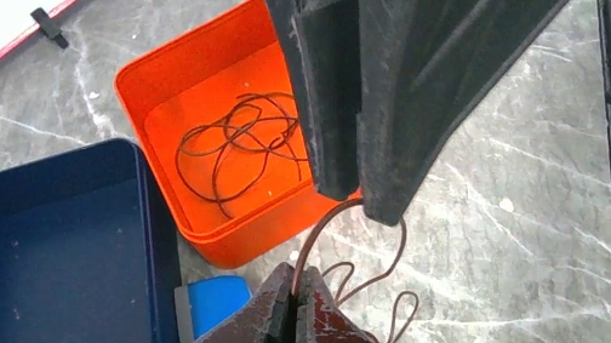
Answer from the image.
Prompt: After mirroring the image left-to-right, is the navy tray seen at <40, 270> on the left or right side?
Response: right

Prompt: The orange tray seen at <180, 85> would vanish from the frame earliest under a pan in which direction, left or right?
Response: right

